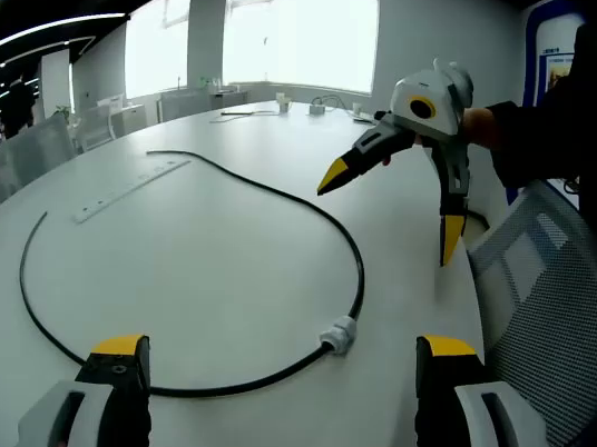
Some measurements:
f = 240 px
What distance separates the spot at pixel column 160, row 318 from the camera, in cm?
Roughly 17.7 centimeters from the viewpoint.
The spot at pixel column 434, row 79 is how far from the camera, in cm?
Maybe 17.0 centimeters.
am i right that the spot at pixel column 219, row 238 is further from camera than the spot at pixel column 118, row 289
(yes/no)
yes
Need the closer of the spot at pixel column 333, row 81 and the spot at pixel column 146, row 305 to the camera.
The closer one is the spot at pixel column 146, row 305.
